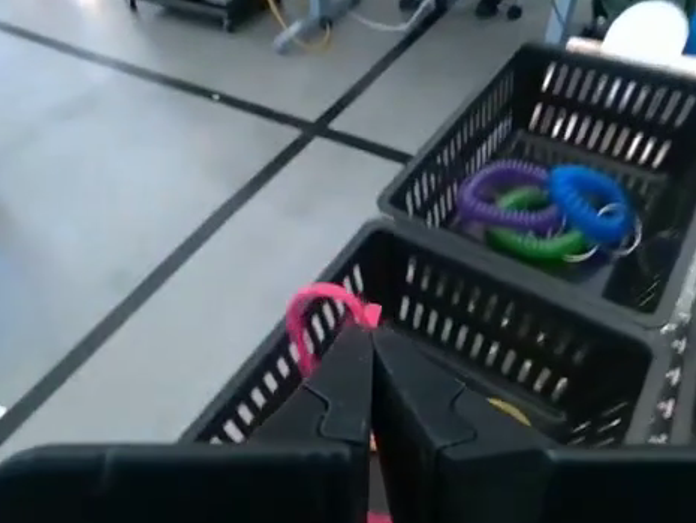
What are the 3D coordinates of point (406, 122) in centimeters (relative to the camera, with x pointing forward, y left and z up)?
(195.6, -23.0, 55.5)

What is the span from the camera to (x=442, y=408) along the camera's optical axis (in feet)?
0.22

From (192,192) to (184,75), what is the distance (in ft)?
2.97

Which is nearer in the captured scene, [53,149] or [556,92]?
[556,92]

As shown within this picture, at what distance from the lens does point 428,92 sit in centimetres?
207.7

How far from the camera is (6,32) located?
118.19 inches

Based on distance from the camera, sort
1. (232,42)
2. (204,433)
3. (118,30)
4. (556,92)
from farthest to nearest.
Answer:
1. (118,30)
2. (232,42)
3. (556,92)
4. (204,433)

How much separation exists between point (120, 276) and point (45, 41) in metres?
2.20

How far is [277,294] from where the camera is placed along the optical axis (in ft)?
4.81

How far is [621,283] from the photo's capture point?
0.748 ft

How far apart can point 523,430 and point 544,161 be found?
0.864 ft

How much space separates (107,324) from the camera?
57.37 inches

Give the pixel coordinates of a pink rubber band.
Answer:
[325, 312]

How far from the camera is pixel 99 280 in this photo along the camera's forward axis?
5.169 ft

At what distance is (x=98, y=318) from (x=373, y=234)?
151.4 cm

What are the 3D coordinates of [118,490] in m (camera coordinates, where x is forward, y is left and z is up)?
(0.034, 0.017, -0.017)

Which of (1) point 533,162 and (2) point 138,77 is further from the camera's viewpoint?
(2) point 138,77

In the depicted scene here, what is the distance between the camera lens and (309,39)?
248.2 centimetres
